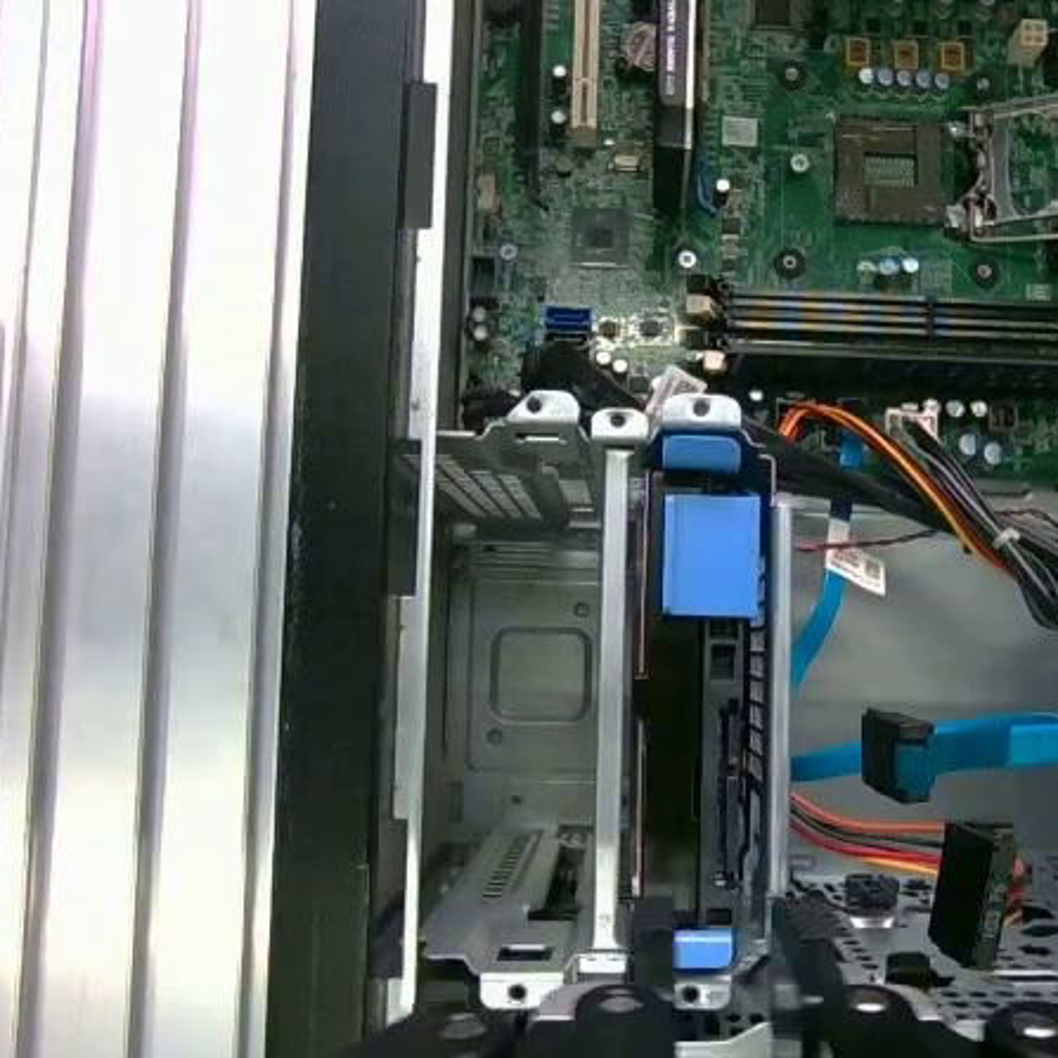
How long is the black power plug at 973,888 in millimetres? Answer in JSON.
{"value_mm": 26}
which one closer to camera, the black power plug at 973,888 or the metal drive cage at 519,685? Answer in JSON.
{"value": "black power plug"}
What's the distance to the motherboard at 862,192 from the camera position in millimetres? Answer in JSON.
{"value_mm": 355}
